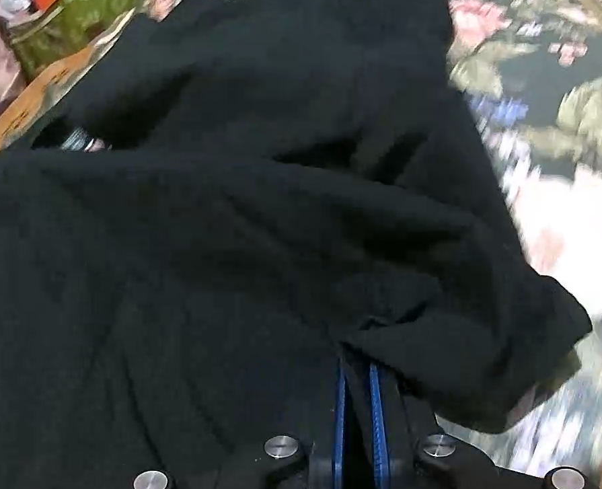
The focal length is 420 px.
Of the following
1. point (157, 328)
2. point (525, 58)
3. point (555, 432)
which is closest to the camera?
point (555, 432)

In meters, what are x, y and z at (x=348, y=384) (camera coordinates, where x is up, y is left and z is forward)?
(-0.037, -0.012, 0.105)

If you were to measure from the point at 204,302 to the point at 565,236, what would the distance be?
0.12 metres

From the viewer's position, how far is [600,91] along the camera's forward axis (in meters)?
0.13

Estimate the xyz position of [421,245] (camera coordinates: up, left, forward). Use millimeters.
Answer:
(0, -34, 115)

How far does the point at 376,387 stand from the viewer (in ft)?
0.32

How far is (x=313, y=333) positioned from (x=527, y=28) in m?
0.20

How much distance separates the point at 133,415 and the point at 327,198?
0.10 m

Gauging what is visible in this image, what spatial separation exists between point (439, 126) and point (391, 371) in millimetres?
80

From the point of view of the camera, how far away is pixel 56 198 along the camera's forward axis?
0.549 ft

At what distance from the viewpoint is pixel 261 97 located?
154 mm

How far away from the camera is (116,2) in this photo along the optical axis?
4.336ft

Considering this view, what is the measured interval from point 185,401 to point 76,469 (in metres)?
0.05

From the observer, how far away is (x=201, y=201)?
139 millimetres

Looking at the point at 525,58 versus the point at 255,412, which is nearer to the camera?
the point at 255,412

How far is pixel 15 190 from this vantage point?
17.7 centimetres

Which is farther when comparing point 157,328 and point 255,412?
point 157,328

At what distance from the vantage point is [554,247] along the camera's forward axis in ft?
0.37

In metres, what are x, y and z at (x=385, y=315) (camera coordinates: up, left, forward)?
(-0.020, -0.024, 0.116)

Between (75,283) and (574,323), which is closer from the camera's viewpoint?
(574,323)

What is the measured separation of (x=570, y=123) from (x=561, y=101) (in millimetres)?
14

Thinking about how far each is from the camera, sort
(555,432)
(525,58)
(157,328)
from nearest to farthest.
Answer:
(555,432) < (157,328) < (525,58)

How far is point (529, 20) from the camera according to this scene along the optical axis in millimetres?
185
